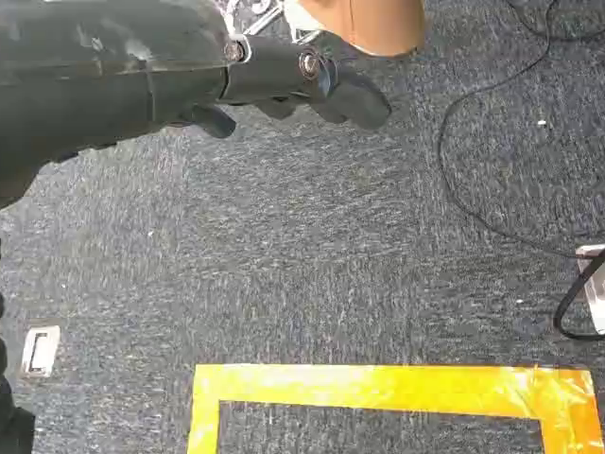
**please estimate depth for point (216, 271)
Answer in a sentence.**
From the viewpoint of this photo, point (216, 271) is 827 mm away.

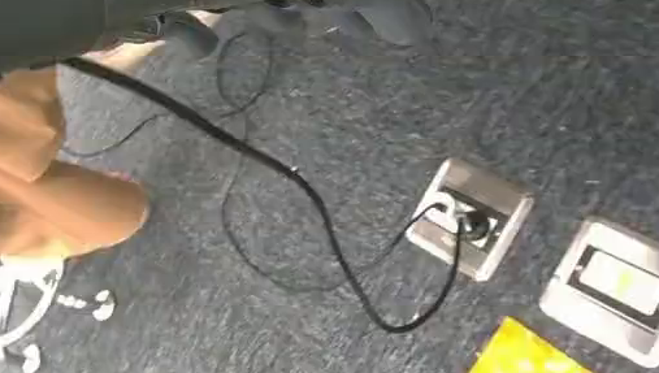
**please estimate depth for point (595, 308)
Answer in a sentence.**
From the viewpoint of this photo, point (595, 308) is 605 mm away.

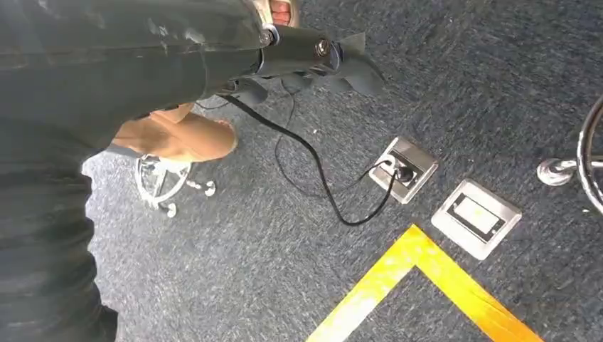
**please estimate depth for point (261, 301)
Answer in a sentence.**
From the viewpoint of this photo, point (261, 301) is 845 mm away.

